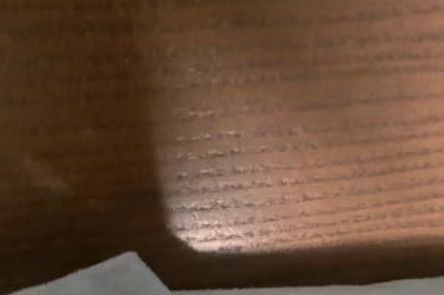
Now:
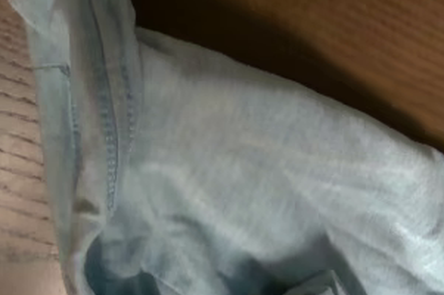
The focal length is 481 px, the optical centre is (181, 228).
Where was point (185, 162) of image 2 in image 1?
out of view
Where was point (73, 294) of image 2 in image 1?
out of view
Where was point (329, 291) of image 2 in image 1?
out of view
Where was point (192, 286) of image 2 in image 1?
out of view
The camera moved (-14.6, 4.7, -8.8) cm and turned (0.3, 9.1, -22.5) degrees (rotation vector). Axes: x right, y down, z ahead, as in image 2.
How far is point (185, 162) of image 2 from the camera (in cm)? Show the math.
Same point in image 1: out of view, so can't triangulate
Depth ~ 17.7 cm
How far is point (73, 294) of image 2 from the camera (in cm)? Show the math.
Same point in image 1: out of view, so can't triangulate
Depth ~ 19.3 cm
